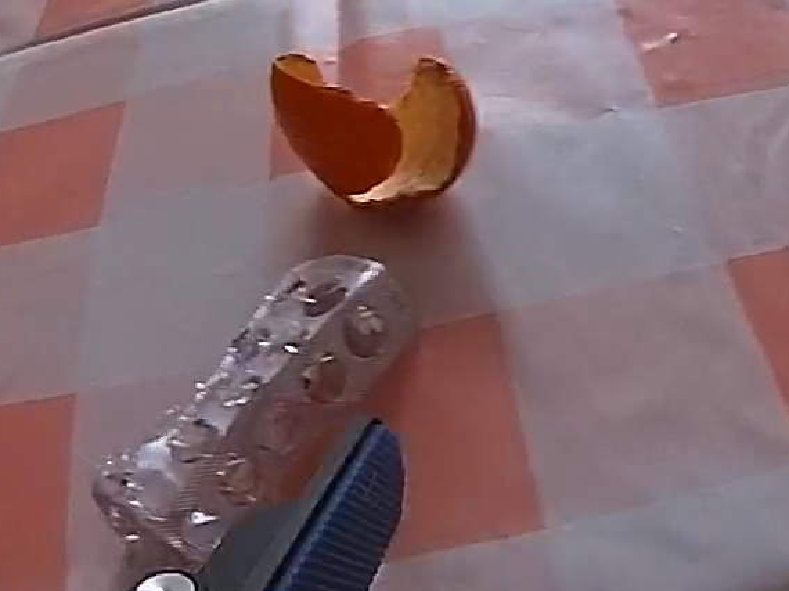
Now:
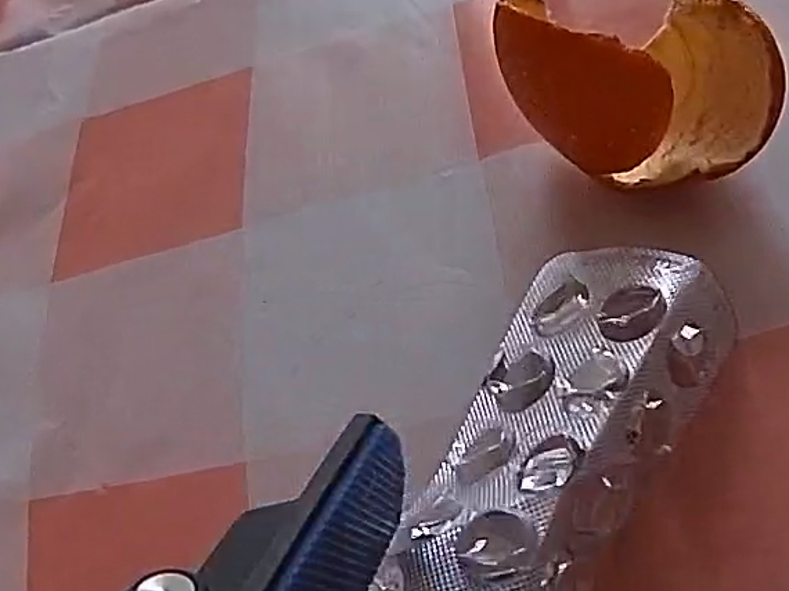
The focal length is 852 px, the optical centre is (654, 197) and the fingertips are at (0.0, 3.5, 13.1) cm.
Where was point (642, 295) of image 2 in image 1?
[335, 288]
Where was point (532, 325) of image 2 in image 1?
[270, 306]
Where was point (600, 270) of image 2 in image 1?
[318, 271]
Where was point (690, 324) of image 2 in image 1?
[367, 309]
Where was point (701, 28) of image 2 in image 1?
[428, 86]
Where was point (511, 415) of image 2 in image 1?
[237, 364]
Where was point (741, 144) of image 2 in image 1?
[437, 177]
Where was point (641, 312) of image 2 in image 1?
[330, 298]
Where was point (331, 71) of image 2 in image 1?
[181, 105]
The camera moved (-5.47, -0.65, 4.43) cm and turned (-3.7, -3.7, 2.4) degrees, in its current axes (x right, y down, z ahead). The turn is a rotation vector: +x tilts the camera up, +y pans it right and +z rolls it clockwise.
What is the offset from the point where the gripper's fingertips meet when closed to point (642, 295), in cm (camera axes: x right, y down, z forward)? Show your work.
Same point in image 1: (335, 288)
Lens distortion: too large to triangulate
Depth ≈ 14.0 cm
Right of the camera = (x - centre x) * depth / focal length = (642 - 654) * 14.0 / 852 = -0.2 cm
Down from the camera = (y - centre y) * depth / focal length = (295 - 197) * 14.0 / 852 = 1.6 cm
From the fingertips = (right, down, depth) - fingertips = (-0.2, 1.6, 14.0) - (0.0, 3.5, 13.1) = (-0.2, -1.9, 0.9) cm
Between the fingers? maybe
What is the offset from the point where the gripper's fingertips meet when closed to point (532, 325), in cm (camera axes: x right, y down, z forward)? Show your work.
Same point in image 1: (270, 306)
Lens distortion: too large to triangulate
Depth ≈ 14.3 cm
Right of the camera = (x - centre x) * depth / focal length = (532 - 654) * 14.3 / 852 = -2.0 cm
Down from the camera = (y - centre y) * depth / focal length = (325 - 197) * 14.3 / 852 = 2.1 cm
From the fingertips = (right, down, depth) - fingertips = (-2.0, 2.1, 14.3) - (0.0, 3.5, 13.1) = (-2.0, -1.4, 1.2) cm
Between the fingers? no
